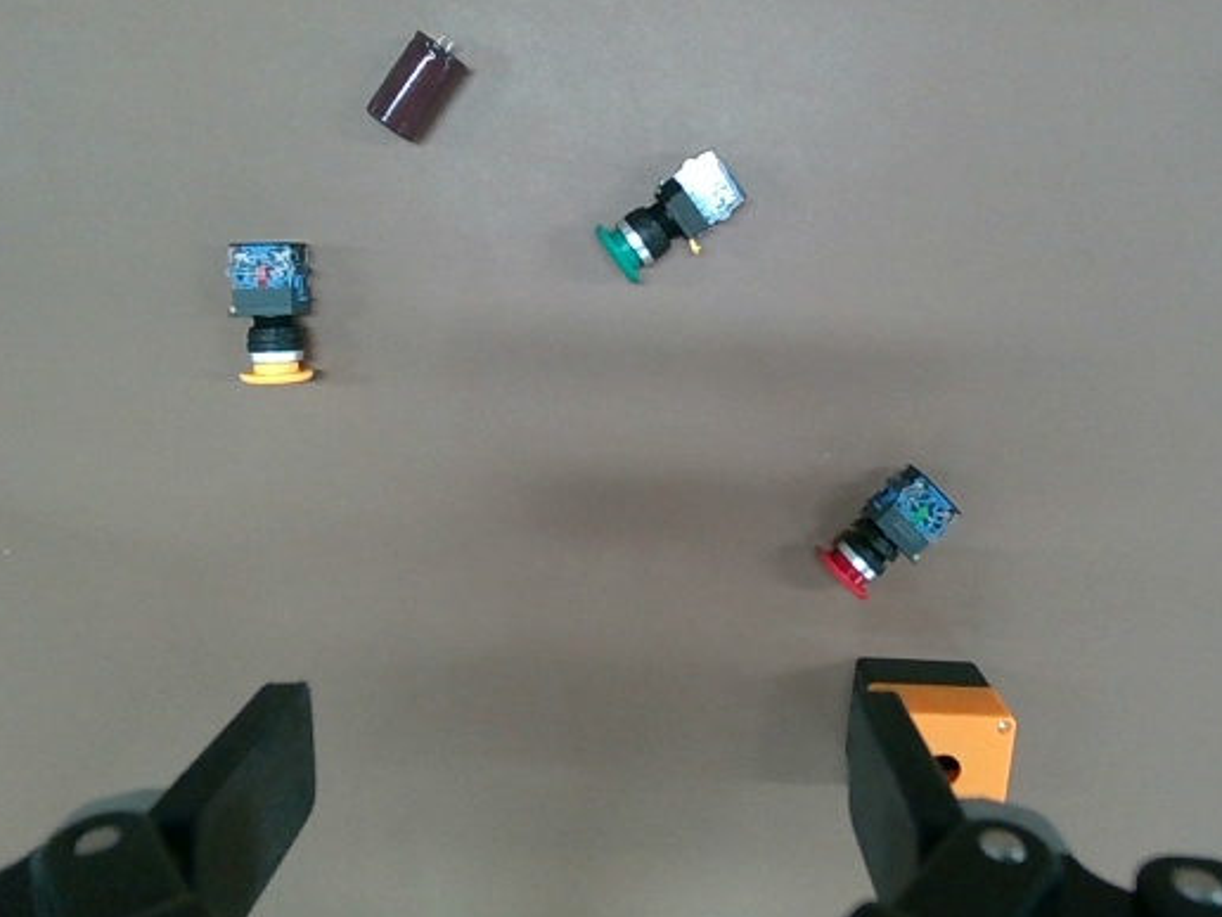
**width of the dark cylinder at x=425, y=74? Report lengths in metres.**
0.032 metres

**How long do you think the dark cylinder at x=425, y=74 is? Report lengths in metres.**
0.053 metres

